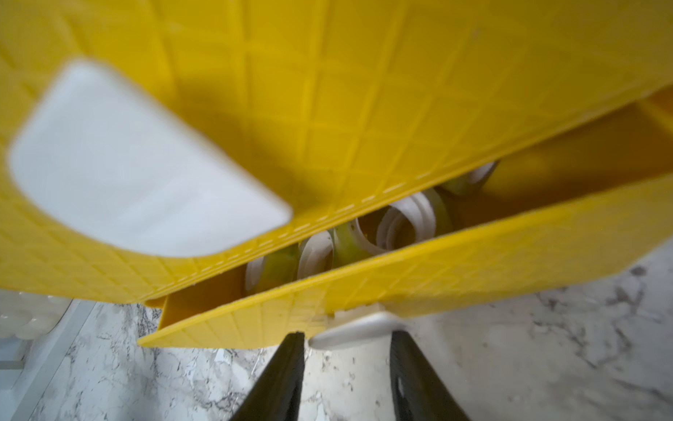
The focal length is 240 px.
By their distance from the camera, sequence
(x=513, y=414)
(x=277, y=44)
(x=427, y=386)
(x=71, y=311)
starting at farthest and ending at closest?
1. (x=71, y=311)
2. (x=513, y=414)
3. (x=427, y=386)
4. (x=277, y=44)

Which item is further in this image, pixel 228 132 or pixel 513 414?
pixel 513 414

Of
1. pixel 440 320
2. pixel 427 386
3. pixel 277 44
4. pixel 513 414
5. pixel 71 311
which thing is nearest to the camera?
pixel 277 44

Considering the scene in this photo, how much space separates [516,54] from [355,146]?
0.03 meters

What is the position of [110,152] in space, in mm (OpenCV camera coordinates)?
(-30, -7, 33)

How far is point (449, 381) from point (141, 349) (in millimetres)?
268

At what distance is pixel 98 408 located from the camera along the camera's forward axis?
228 millimetres

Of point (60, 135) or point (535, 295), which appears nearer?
point (60, 135)

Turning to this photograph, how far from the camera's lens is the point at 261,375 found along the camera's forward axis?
72 millimetres

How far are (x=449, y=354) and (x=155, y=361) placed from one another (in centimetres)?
23.7

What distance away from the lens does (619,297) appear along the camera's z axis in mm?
86

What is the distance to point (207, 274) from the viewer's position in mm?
88

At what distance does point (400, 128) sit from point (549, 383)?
0.11 m

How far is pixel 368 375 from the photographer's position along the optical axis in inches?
4.69

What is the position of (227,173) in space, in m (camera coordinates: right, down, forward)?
(-0.016, -0.005, 0.036)

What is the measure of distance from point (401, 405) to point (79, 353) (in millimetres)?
402

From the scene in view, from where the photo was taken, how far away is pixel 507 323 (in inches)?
3.92

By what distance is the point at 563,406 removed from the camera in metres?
0.08

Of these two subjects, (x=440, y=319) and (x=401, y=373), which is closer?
(x=401, y=373)

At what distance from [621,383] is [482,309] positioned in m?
0.04

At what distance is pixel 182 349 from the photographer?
0.656 feet

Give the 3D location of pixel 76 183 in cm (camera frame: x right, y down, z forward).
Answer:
(-3.8, -0.4, 3.6)

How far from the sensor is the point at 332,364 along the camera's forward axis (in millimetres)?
131
